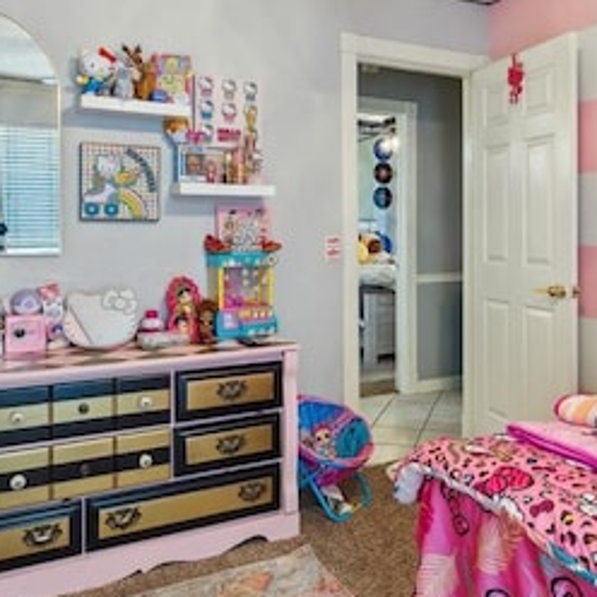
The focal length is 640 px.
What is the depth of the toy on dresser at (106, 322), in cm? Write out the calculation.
Edges: (63, 317), (140, 317)
Physical span ≈ 29.8 cm
Span in pixels = 140 - 63 = 77 px
Depth = focal length × physical span / span in pixels = 640 × 29.8 / 77 = 247.7 cm
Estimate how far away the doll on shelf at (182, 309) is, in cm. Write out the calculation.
Edges: (187, 275), (183, 337)
Physical span ≈ 26.2 cm
Span in pixels = √((187 - 183)² + (337 - 275)²) = 62 px
Depth = focal length × physical span / span in pixels = 640 × 26.2 / 62 = 270.5 cm
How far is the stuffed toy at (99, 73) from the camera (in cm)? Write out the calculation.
Edges: (97, 46), (97, 95)
Physical span ≈ 19.6 cm
Span in pixels = 95 - 46 = 49 px
Depth = focal length × physical span / span in pixels = 640 × 19.6 / 49 = 256.0 cm
